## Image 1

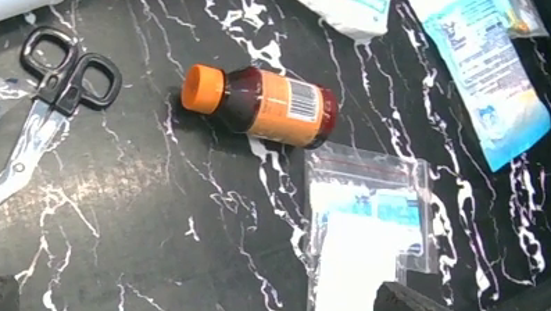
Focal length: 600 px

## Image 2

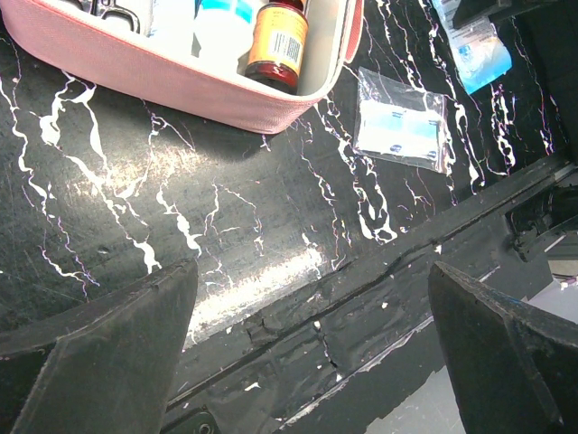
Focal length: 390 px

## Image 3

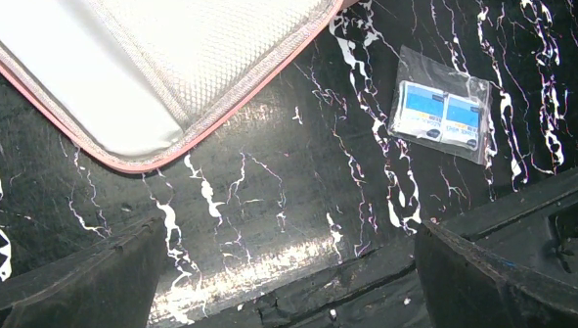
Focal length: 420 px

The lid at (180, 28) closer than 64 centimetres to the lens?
yes
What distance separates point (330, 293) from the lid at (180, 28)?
Approximately 23.8 centimetres.
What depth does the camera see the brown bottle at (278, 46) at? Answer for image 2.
The camera is 30.8 centimetres from the brown bottle at (278, 46).
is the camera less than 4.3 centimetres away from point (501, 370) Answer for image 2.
no
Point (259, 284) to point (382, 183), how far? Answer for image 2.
roughly 16.7 centimetres
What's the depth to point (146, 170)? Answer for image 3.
30.2 centimetres.
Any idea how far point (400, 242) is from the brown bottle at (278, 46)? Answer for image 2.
About 22.6 centimetres, straight-line.
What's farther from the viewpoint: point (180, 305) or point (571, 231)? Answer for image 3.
My answer is point (571, 231).
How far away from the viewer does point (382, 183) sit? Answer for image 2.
That's 40.0 centimetres.
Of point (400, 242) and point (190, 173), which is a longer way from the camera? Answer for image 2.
Point (400, 242) sits farther back.
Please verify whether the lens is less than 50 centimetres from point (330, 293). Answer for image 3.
yes
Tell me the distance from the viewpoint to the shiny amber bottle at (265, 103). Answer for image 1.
That's 38.5 centimetres.
